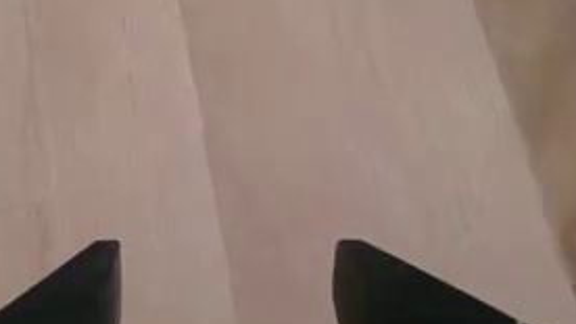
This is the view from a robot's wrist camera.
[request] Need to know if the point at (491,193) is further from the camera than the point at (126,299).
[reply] yes
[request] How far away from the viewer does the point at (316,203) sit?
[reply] about 19.5 centimetres
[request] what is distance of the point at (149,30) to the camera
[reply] about 20.2 centimetres
